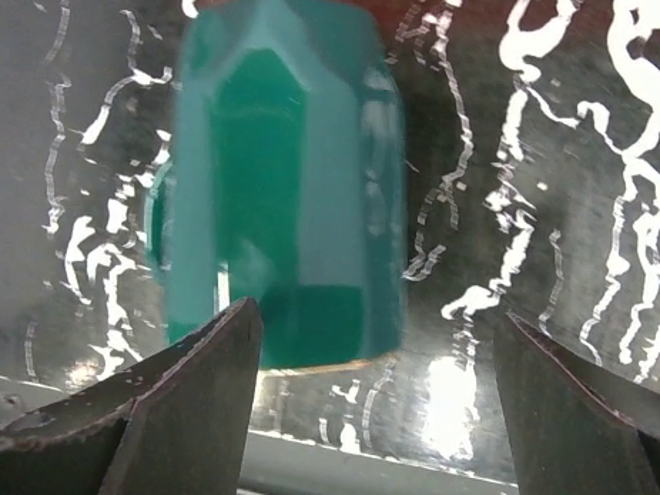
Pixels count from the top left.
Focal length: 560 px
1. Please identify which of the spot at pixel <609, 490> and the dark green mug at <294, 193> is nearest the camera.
the spot at pixel <609, 490>
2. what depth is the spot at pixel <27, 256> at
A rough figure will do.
268 mm
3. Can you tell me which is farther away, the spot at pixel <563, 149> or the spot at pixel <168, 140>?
the spot at pixel <168, 140>
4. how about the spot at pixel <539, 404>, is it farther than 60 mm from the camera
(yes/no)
yes
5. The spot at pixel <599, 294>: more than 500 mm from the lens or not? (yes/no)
no
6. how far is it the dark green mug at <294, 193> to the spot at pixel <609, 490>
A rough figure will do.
108 mm
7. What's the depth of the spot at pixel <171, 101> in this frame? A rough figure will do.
243 mm
